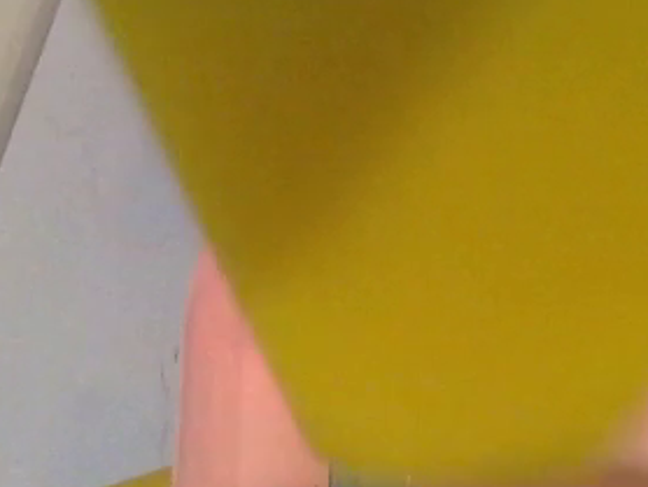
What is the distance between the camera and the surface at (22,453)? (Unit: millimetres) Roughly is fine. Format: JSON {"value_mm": 484}
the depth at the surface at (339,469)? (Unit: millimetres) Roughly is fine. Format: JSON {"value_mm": 63}
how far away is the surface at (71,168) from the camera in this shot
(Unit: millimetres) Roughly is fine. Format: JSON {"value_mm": 582}
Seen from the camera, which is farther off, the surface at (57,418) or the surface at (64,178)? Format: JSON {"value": "surface at (64,178)"}
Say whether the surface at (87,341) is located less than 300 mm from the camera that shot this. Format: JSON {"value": false}
